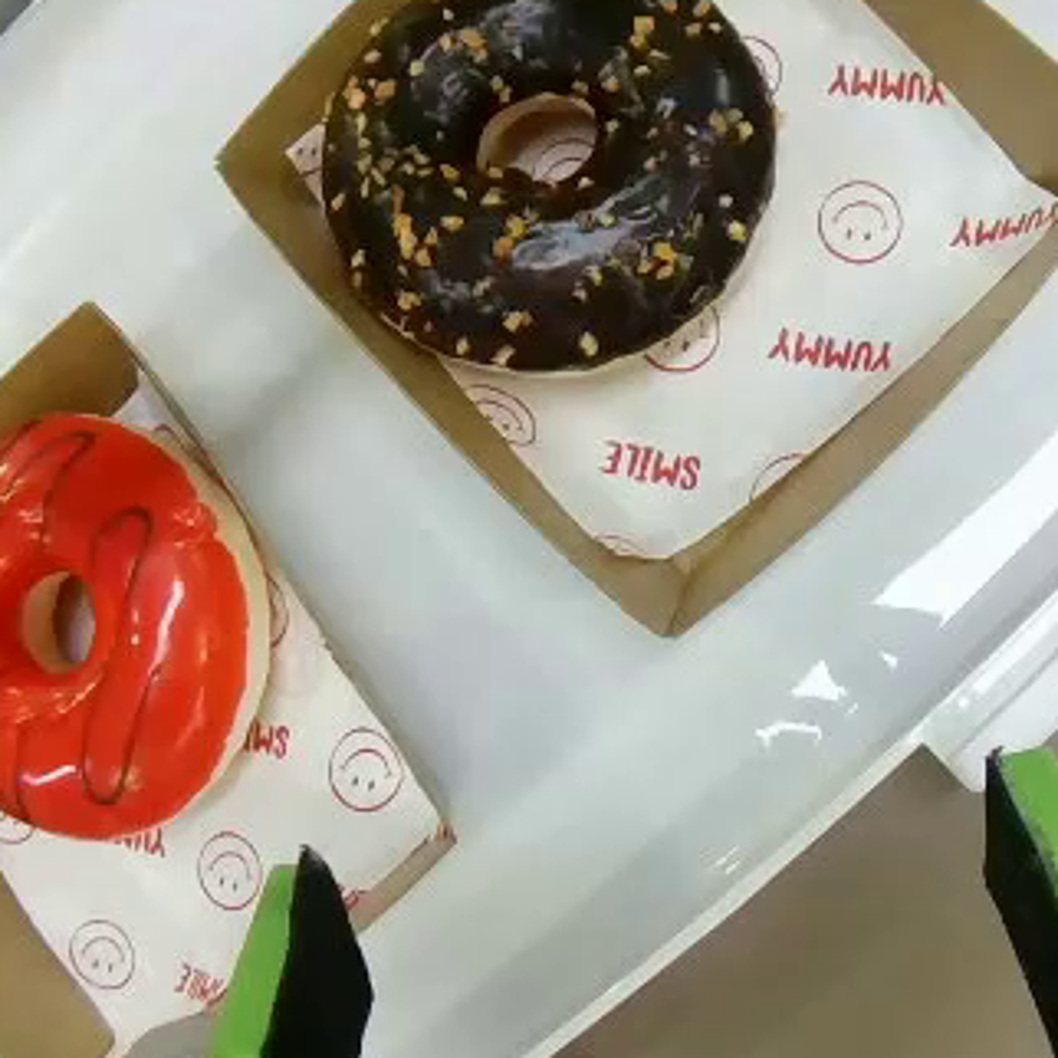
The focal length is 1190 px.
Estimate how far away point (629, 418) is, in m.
0.244
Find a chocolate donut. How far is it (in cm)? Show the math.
Pixel: (501, 267)
Opposite edges: (327, 139), (769, 179)
Apparent size = √((769 − 327)² + (179 − 139)²) = 444 px
True size ≈ 8.7 cm
Distance = focal length × true size ÷ apparent size = 1190 × 8.7 ÷ 444 = 23.3 cm
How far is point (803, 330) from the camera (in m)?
0.240
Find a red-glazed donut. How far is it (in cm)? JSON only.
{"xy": [93, 750], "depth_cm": 23.2}
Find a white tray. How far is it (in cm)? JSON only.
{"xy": [625, 777], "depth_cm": 23.7}
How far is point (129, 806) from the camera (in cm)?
23.3
